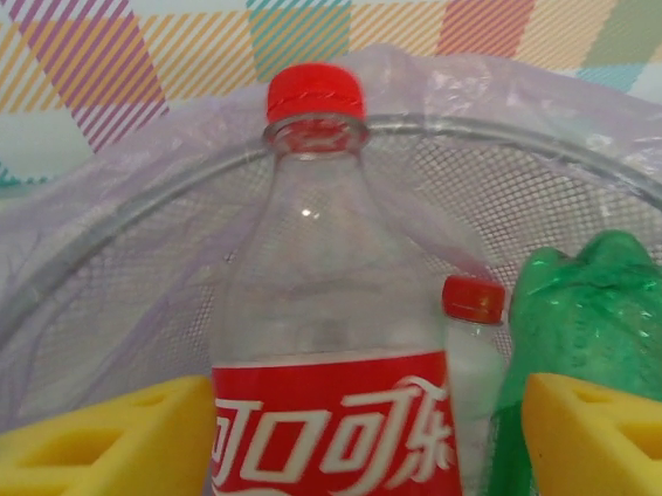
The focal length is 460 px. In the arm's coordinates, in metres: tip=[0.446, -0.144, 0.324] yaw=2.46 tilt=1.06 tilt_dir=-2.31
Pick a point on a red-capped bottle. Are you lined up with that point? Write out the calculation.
Red-capped bottle: pixel (330, 377)
Going straight down, the gripper lands at: (364, 408)
Error right in the image ≈ -0.008 m
Error up in the image ≈ 0.007 m
Image right, in the arm's axes = (cos(yaw), sin(yaw)) = (cos(2.46), sin(2.46)) = (-0.777, 0.630)
Image up, in the arm's axes = (-sin(yaw), cos(yaw)) = (-0.630, -0.777)
Move = error right × image right + error up × image up = -0.008 × (-0.777, 0.630) + 0.007 × (-0.630, -0.777) = (0.002, -0.010) m
Target = tip + move = (0.446, -0.144) + (0.002, -0.010) = (0.448, -0.154) m
Distance to move = √(0.002² + (-0.010)²) = 0.010 m
Lined up (within 0.02 m)? 0.010 < 0.02, so yes
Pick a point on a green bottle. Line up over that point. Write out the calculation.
Green bottle: pixel (606, 317)
Going straight down, the gripper lands at: (364, 408)
Error right in the image ≈ 0.075 m
Error up in the image ≈ 0.031 m
Image right, in the arm's axes = (cos(yaw), sin(yaw)) = (cos(2.46), sin(2.46)) = (-0.777, 0.630)
Image up, in the arm's axes = (-sin(yaw), cos(yaw)) = (-0.630, -0.777)
Move = error right × image right + error up × image up = 0.075 × (-0.777, 0.630) + 0.031 × (-0.630, -0.777) = (-0.078, 0.023) m
Target = tip + move = (0.446, -0.144) + (-0.078, 0.023) = (0.368, -0.121) m
Distance to move = √((-0.078)² + 0.023²) = 0.081 m
Lined up before moving (within 0.02 m)? 0.081 ≥ 0.02, so no
